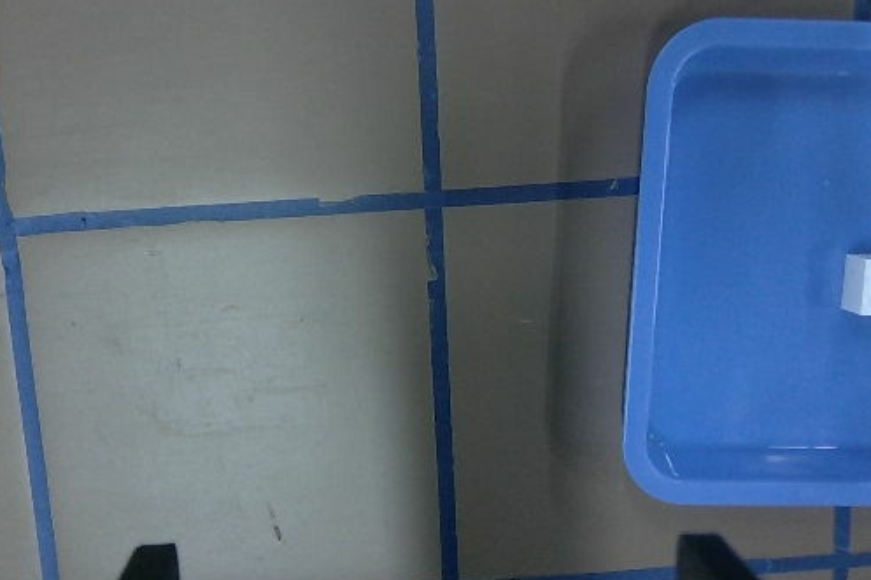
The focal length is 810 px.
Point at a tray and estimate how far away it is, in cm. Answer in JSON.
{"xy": [740, 282], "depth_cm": 46.6}
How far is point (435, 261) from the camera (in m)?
0.46
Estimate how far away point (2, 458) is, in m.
0.48
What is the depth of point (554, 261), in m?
0.46
